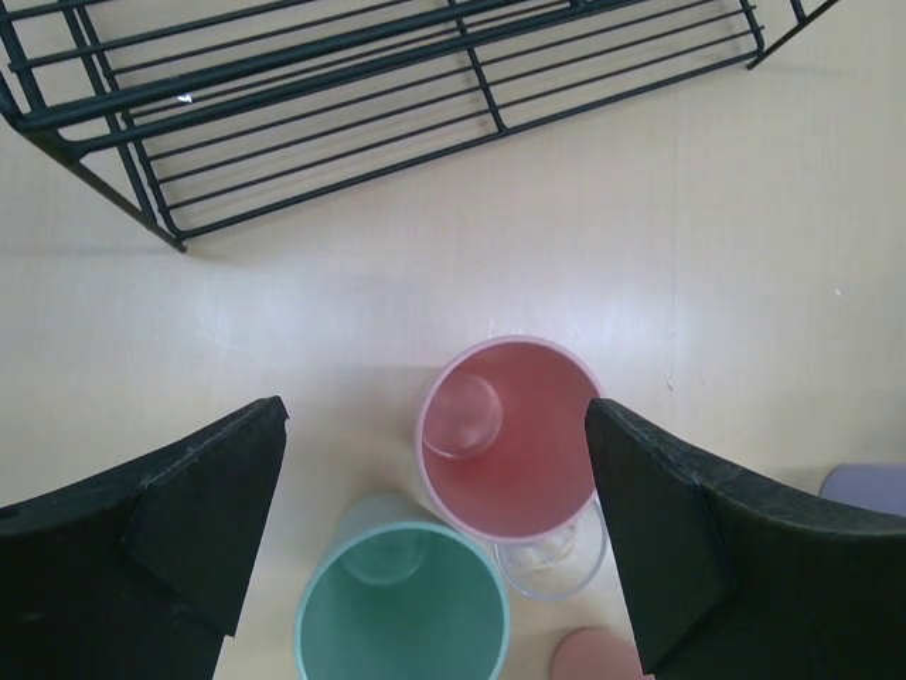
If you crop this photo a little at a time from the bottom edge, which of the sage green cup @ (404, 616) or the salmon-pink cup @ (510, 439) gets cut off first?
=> the sage green cup
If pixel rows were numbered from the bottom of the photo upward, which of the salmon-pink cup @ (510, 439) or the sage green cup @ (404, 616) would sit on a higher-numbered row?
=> the salmon-pink cup
